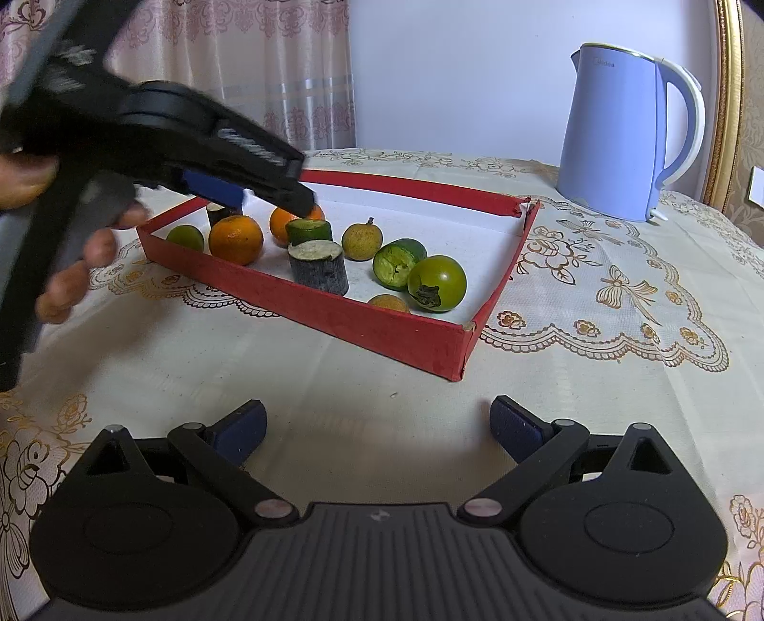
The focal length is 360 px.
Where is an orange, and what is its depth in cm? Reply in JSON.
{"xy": [234, 240], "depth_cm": 24.7}
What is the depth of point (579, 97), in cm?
34.6
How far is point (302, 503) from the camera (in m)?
0.123
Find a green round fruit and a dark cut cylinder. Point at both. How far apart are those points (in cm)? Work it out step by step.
Green round fruit: pixel (436, 279), depth ≈ 19.6 cm
Dark cut cylinder: pixel (316, 262), depth ≈ 20.8 cm
Difference in the image plane ≈ 6.9 cm
Depth difference = 20.8 - 19.6 = 1.2 cm
Straight-line distance = √(difference in the image plane² + depth difference²) = √(6.9² + 1.2²) = 7.0 cm
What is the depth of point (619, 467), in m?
0.062
